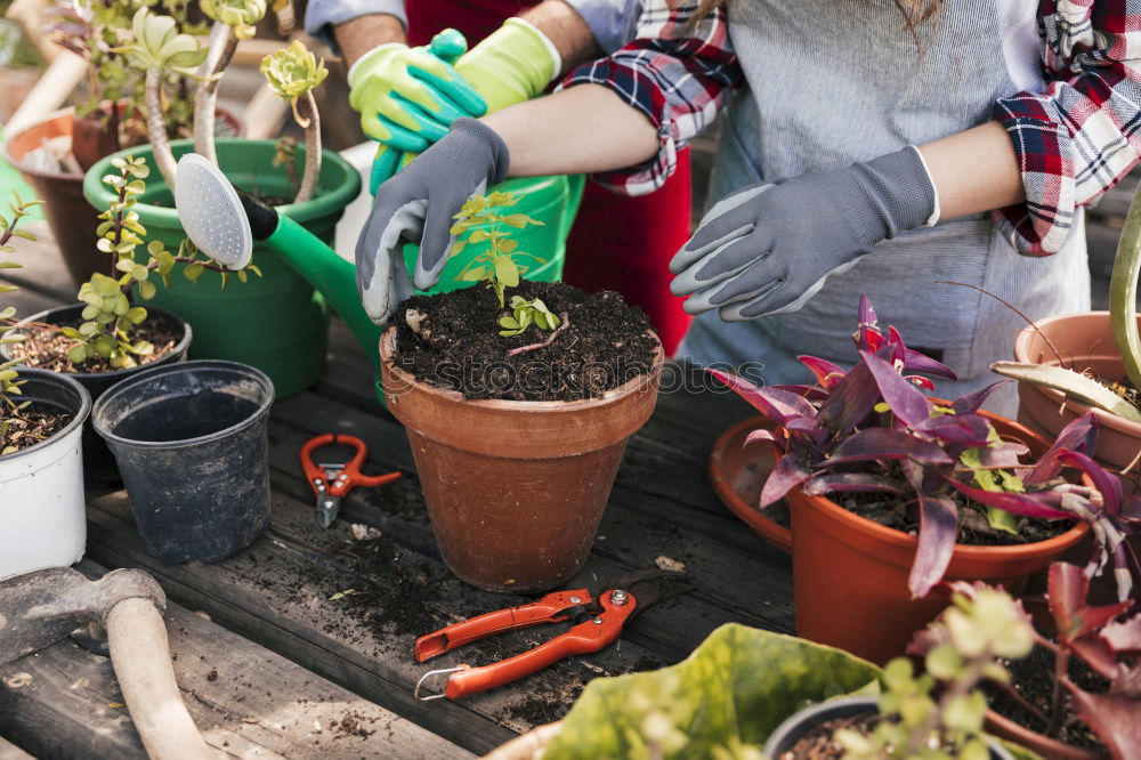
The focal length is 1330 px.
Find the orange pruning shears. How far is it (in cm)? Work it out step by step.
Pixel: (550, 608)
Edge pixels: (413, 693), (685, 579)
Size in the image = √((685 − 413)² + (693 − 579)²) = 295 px
Real size ≈ 21.1 cm
Depth = focal length × real size / size in the image = 1330 × 21.1 / 295 = 95.1 cm
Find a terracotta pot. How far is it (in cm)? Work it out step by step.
Pixel: (881, 570)
Edge pixels: (794, 595), (1084, 524)
Size in the image = √((1084 − 794)² + (595 − 524)²) = 299 px
Real size ≈ 18.9 cm
Depth = focal length × real size / size in the image = 1330 × 18.9 / 299 = 84.1 cm
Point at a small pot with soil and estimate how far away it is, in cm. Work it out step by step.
Pixel: (519, 422)
Edge pixels: (506, 589), (531, 283)
Size in the image = √((531 − 506)² + (589 − 283)²) = 307 px
Real size ≈ 22.6 cm
Depth = focal length × real size / size in the image = 1330 × 22.6 / 307 = 97.9 cm
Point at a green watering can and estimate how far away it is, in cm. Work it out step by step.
Pixel: (298, 245)
Edge pixels: (178, 218), (555, 280)
Size in the image = √((555 − 178)² + (280 − 218)²) = 382 px
Real size ≈ 29.5 cm
Depth = focal length × real size / size in the image = 1330 × 29.5 / 382 = 102.7 cm
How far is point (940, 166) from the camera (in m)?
1.057
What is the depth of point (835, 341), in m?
1.275
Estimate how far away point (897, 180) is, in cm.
105.6
